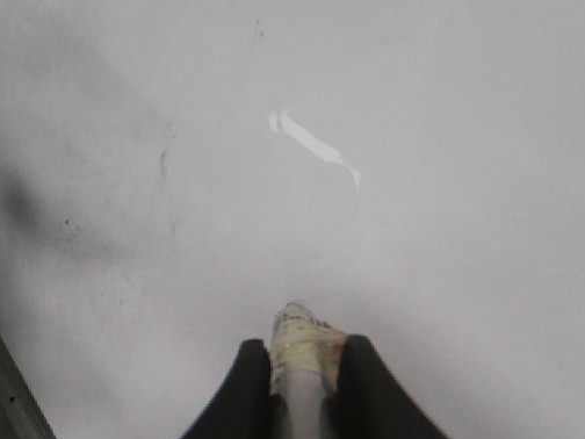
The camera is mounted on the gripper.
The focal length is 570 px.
The spot at pixel 30,123 appears at a camera distance of 318 mm.
Looking through the camera, the spot at pixel 520,74 is about 170 mm away.
Relative to the camera, the spot at pixel 435,162 sits at a depth of 183 mm.
The distance between the lens and the spot at pixel 77,337 is 279 mm.
